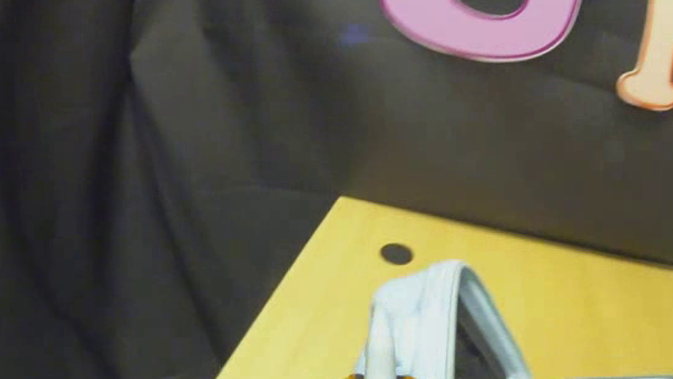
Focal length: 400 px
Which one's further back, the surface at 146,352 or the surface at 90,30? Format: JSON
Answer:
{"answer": "surface at 146,352"}
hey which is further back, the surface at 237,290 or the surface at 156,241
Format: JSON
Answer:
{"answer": "surface at 237,290"}
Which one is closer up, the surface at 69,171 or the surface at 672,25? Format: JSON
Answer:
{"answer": "surface at 672,25"}
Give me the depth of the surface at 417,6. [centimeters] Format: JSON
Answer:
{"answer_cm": 46.6}
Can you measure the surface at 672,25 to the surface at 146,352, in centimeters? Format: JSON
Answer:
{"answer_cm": 114.4}
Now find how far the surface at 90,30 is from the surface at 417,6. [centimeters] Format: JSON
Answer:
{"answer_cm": 47.3}
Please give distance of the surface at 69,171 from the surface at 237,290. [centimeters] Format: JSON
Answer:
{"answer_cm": 48.1}
